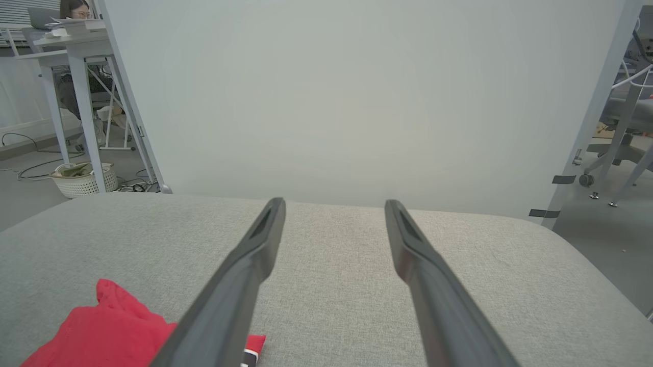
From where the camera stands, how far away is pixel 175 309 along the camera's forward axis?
0.948ft

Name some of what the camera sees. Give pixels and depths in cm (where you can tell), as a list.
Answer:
- seated person (73, 10)
- woven basket (84, 178): 131.8 cm

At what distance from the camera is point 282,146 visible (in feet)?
2.320

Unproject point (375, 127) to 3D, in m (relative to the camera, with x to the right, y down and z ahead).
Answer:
(0.125, -0.135, 0.615)

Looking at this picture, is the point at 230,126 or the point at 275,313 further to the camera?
the point at 230,126

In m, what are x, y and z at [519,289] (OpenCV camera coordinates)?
(0.245, 0.135, 0.307)

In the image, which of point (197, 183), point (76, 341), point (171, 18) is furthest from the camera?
point (197, 183)

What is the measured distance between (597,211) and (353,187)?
1.355m

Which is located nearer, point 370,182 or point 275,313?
point 275,313

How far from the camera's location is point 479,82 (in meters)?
0.516

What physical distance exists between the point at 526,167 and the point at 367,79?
0.417 meters

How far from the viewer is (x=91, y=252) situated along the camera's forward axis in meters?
0.384

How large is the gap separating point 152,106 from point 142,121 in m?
0.082

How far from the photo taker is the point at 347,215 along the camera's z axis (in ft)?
1.551

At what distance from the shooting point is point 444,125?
572 millimetres

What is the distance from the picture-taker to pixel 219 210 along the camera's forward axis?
0.496 meters

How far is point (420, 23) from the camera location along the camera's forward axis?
499mm

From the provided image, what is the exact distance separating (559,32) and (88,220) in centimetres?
97.7
